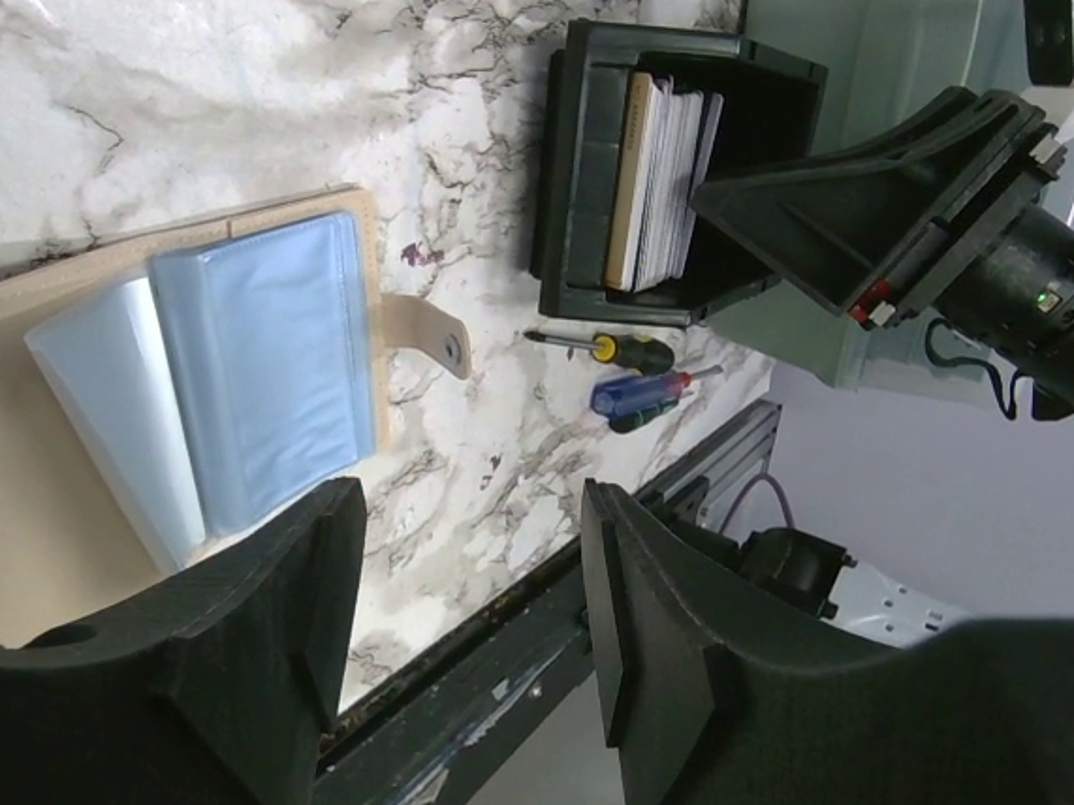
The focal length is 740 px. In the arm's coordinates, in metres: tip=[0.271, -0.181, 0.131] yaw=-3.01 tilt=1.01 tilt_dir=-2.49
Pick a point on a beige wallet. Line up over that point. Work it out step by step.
Beige wallet: pixel (32, 540)
Where the gripper would land: (158, 372)
Error right in the picture: about -0.040 m
Error up in the picture: about -0.037 m
Picture right, in the arm's axes = (cos(yaw), sin(yaw)) = (cos(-3.01), sin(-3.01)) = (-0.991, -0.131)
Picture up, in the arm's axes = (-sin(yaw), cos(yaw)) = (0.131, -0.991)
Move = error right * picture right + error up * picture up = -0.040 * (-0.991, -0.131) + (-0.037) * (0.131, -0.991) = (0.035, 0.042) m
New position = tip + move = (0.271, -0.181) + (0.035, 0.042) = (0.306, -0.139) m
Distance to move = sqrt(0.035^2 + 0.042^2) = 0.055 m
Already lined up (within 0.02 m)? 0.055 >= 0.02, so no
